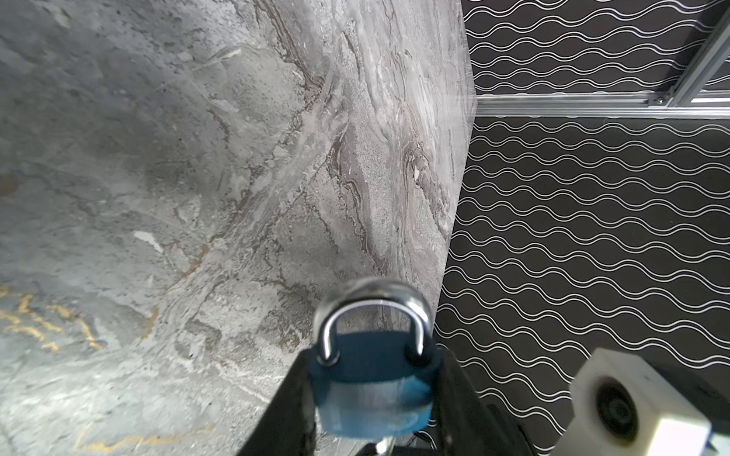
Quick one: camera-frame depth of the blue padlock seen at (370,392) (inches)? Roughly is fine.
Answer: I'd estimate 3 in.
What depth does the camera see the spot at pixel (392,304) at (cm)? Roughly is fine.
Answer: Roughly 7 cm from the viewpoint.
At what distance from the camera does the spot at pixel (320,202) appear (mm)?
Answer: Estimated at 232 mm.
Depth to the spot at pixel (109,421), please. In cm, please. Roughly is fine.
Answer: The depth is 14 cm.
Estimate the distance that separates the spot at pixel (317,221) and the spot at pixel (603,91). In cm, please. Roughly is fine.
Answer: approx 73 cm
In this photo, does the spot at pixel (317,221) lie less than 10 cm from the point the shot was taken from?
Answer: No
